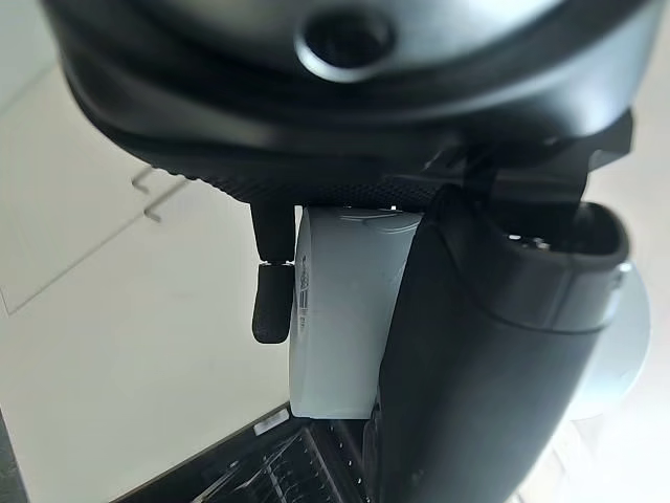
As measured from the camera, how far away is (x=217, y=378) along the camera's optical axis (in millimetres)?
501

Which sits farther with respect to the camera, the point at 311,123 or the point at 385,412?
the point at 385,412

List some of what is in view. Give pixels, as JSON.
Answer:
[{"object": "cup", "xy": [340, 315]}]

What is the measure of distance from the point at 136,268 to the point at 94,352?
16.6 centimetres

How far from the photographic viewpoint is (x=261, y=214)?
0.405 feet

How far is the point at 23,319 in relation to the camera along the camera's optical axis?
1.931 ft

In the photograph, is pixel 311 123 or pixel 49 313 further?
pixel 49 313

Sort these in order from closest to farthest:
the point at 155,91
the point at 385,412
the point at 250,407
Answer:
the point at 155,91 → the point at 385,412 → the point at 250,407

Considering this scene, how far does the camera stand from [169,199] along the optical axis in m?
0.538

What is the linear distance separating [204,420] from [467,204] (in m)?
0.570

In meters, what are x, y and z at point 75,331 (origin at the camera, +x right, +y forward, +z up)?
(-0.489, 0.561, -0.119)

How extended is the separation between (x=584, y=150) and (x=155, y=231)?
0.614 metres

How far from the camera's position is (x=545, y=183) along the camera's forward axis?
0.053 meters

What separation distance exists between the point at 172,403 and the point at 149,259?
0.795 ft

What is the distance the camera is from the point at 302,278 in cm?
10.1

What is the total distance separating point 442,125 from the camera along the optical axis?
49mm

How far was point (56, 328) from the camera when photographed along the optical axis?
0.571 meters

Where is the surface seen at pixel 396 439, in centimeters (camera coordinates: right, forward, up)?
(1.1, 7.6, -4.2)
